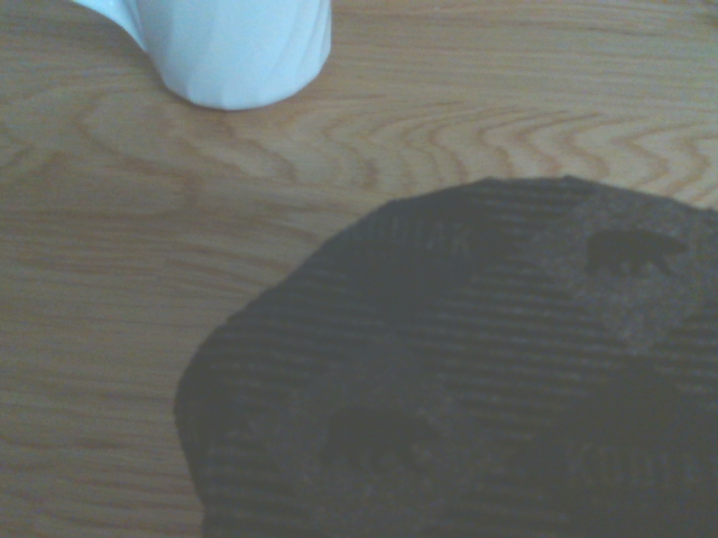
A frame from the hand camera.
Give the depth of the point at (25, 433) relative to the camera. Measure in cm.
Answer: ~16 cm.
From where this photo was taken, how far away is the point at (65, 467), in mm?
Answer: ~152 mm.
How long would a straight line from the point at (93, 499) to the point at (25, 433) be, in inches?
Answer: ~1 in.
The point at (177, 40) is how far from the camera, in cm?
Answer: ~20 cm.
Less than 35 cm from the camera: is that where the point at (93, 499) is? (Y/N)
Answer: Y.
